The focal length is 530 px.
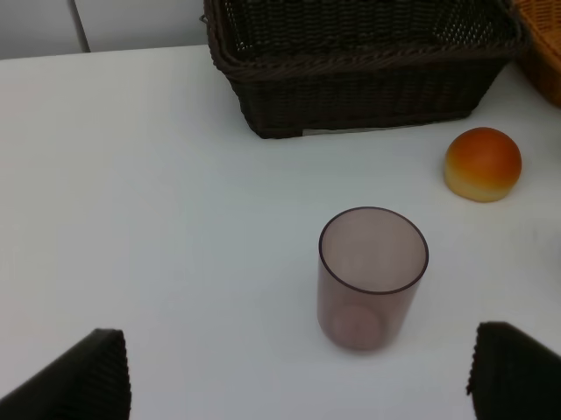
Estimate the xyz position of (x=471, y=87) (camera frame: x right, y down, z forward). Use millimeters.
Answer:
(180, -113, 506)

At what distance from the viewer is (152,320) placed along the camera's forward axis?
0.408 m

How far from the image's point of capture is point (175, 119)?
55.8 cm

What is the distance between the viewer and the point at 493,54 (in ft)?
1.504

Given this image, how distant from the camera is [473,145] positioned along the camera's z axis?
46.2 cm

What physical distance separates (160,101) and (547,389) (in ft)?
1.762

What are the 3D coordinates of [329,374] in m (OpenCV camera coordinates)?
(0.035, 0.118, 0.381)

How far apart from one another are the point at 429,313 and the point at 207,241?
7.45 inches

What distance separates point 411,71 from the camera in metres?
0.475

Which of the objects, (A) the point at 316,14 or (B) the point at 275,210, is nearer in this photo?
(B) the point at 275,210

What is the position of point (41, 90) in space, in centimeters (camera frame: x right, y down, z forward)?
(-26.0, -12.9, 58.9)

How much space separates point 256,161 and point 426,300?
206 millimetres

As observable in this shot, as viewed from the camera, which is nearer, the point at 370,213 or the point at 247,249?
the point at 370,213

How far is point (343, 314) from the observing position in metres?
0.352

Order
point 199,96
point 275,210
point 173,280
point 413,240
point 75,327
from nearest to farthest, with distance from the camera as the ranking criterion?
point 413,240 → point 75,327 → point 173,280 → point 275,210 → point 199,96

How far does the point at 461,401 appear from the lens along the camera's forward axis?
368 mm

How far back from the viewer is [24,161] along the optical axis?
51.8 centimetres

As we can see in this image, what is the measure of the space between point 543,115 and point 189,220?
380mm

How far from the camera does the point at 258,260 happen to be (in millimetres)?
443

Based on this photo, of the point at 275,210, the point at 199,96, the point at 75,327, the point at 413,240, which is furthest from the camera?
the point at 199,96

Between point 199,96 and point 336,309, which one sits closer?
point 336,309

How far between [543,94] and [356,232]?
0.335m
